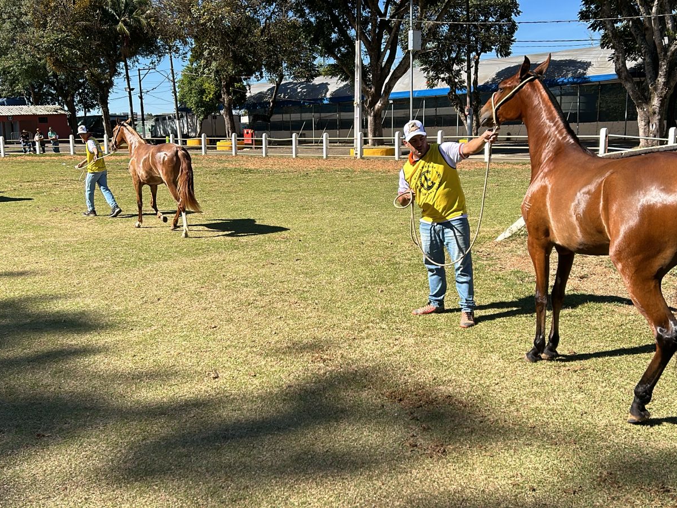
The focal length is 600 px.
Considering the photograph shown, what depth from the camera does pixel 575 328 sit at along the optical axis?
5.66 meters

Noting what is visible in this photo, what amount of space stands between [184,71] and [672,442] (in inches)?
2038

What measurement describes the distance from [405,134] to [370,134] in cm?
2573

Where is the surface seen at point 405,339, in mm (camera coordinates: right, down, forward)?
(599, 764, 5433)

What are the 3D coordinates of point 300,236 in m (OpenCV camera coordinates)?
(-0.65, -0.29, 10.22)

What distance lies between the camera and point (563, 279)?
5.03 m

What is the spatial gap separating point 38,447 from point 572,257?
164 inches

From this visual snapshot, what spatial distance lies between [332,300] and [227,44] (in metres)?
29.5

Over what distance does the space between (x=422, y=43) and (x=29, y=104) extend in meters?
45.7

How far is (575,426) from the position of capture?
12.7 ft

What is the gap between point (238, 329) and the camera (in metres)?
5.74

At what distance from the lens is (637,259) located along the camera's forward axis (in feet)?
12.3

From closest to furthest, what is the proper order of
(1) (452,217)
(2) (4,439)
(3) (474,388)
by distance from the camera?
(2) (4,439) → (3) (474,388) → (1) (452,217)

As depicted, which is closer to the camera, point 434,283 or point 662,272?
point 662,272

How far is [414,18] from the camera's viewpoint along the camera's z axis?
28.5 metres

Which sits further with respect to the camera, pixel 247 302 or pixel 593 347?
pixel 247 302

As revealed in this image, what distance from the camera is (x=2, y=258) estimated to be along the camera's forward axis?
8872 millimetres

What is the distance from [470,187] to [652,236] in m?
13.4

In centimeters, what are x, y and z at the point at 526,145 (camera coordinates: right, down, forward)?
(966, -557, 3169)

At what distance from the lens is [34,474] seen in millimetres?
3312

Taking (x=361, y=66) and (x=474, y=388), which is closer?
(x=474, y=388)

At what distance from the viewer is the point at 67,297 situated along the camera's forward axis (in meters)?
6.83

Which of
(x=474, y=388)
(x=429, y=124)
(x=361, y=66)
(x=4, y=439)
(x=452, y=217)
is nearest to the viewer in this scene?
(x=4, y=439)
